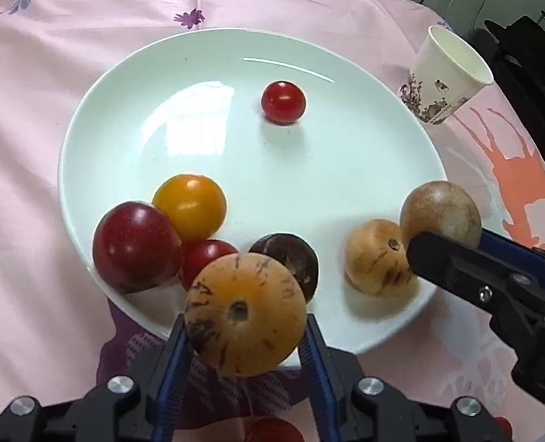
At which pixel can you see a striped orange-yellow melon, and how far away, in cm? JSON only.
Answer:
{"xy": [245, 314], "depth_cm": 9.9}

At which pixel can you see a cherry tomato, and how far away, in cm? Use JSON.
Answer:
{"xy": [283, 102], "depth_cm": 22.6}

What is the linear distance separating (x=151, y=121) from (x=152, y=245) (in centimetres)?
12.4

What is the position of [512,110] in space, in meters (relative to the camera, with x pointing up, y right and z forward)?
(0.156, 0.335, 0.360)

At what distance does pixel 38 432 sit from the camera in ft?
0.169

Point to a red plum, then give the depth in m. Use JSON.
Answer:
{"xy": [135, 255], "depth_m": 0.125}

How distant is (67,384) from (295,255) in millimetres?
139

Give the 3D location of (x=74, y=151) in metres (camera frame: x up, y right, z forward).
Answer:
(0.042, -0.113, 0.167)

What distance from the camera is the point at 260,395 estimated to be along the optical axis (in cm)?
16.2

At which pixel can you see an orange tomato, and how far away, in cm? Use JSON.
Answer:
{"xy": [190, 205], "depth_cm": 15.9}

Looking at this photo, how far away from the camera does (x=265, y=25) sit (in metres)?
0.299

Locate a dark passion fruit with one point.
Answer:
(288, 259)

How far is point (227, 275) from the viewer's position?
0.104 m

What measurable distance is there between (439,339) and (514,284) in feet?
0.463

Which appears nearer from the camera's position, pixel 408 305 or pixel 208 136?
pixel 408 305

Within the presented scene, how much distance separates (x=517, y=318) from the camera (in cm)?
7.4

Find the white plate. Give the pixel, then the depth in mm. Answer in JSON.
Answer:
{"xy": [245, 153], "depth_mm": 225}

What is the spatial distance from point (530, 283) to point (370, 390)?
5.9cm

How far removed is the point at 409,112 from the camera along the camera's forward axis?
0.823 feet

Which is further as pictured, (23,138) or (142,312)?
(23,138)

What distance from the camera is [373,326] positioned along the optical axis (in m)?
0.168

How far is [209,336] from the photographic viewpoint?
0.098 m

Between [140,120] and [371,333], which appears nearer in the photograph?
[371,333]
